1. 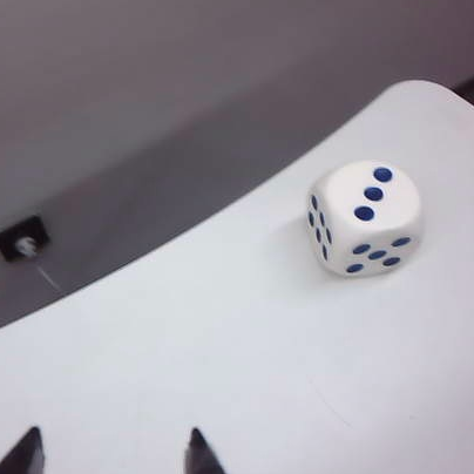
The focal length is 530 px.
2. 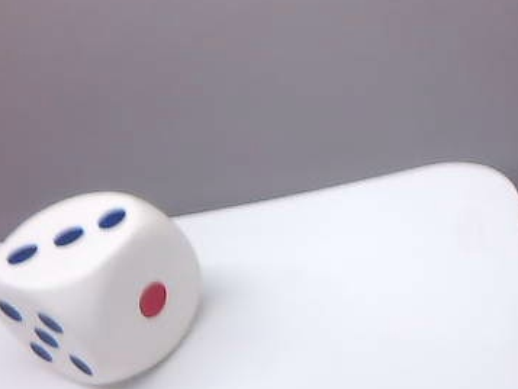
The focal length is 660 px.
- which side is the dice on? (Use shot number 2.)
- left
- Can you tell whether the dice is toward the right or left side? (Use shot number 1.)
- right
